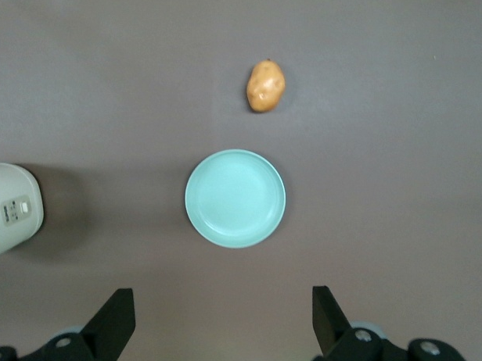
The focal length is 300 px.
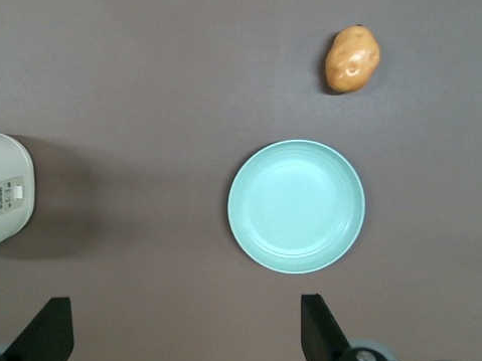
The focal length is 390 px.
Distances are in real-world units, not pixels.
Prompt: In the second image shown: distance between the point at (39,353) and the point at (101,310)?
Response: Just about 545 mm.

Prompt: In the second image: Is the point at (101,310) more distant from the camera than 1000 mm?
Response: no

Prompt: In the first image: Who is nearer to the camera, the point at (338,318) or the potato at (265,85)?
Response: It looks like the point at (338,318) is nearer.

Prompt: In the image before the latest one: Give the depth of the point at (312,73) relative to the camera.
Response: 577 mm or so.

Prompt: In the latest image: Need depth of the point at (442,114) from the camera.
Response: About 586 mm from the camera.

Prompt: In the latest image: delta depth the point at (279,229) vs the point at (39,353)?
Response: Roughly 479 mm farther from the camera.

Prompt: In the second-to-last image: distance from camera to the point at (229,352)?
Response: 679 mm.

